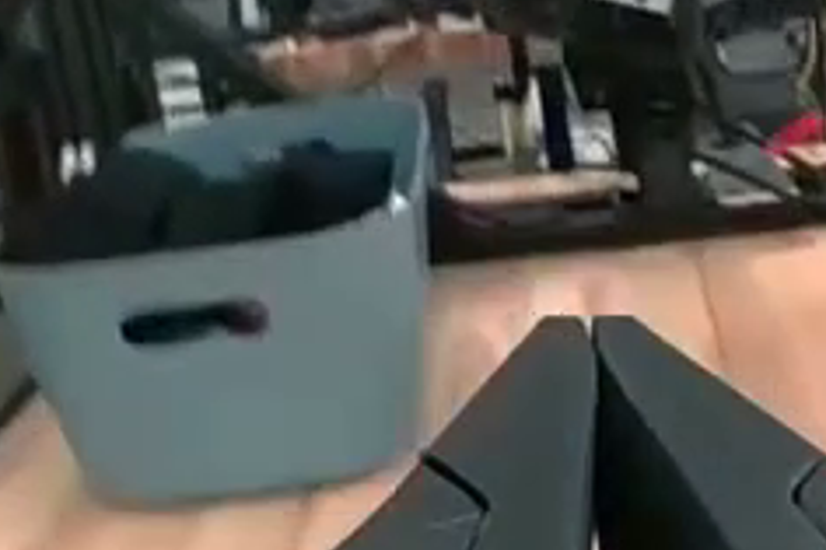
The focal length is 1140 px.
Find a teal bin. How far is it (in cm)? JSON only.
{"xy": [222, 359], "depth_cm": 46.8}
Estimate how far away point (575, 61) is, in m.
0.735
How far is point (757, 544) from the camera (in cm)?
6.4
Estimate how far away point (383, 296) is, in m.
0.480
